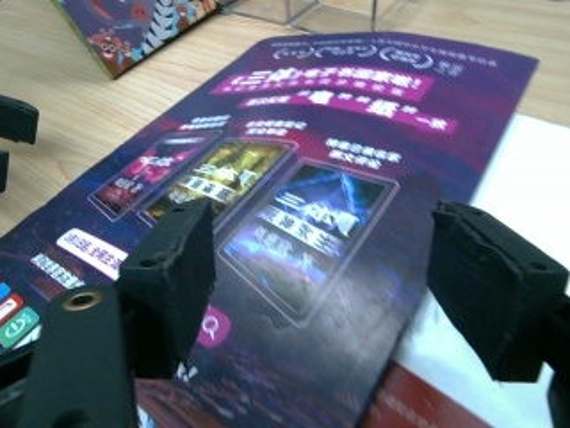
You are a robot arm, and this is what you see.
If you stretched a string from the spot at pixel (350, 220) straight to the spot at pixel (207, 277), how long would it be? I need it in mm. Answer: Around 66 millimeters.
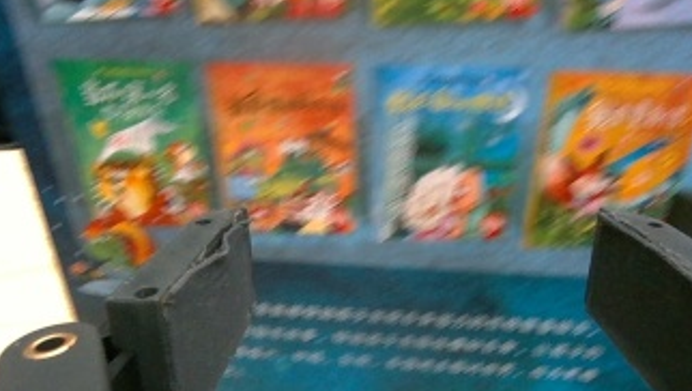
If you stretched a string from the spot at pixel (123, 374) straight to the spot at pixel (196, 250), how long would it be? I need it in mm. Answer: Around 22 millimeters.
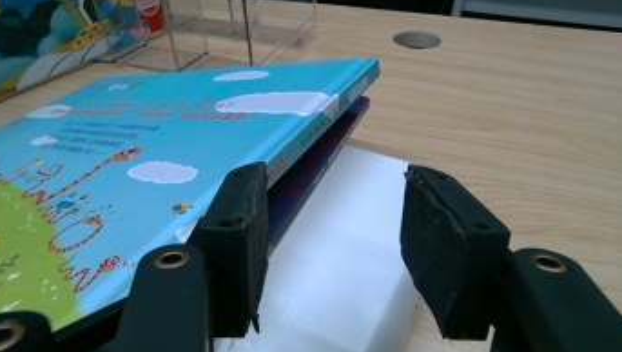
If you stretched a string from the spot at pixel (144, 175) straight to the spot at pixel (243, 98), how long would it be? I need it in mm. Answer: Around 69 millimeters.
